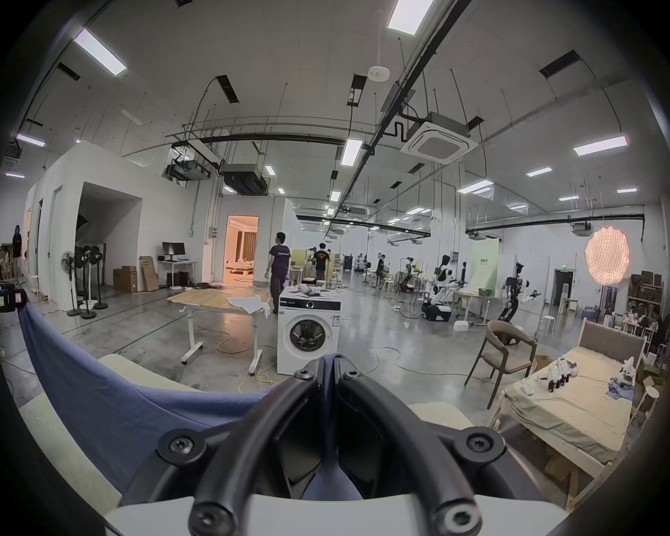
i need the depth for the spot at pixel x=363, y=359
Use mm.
2464 mm
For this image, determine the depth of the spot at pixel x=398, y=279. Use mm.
8045 mm
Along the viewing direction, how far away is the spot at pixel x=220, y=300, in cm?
184.2 cm
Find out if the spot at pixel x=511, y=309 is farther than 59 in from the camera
Yes
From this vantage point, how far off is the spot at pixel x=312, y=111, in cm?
461.6 cm
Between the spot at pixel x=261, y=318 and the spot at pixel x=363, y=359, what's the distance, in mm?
2118 mm
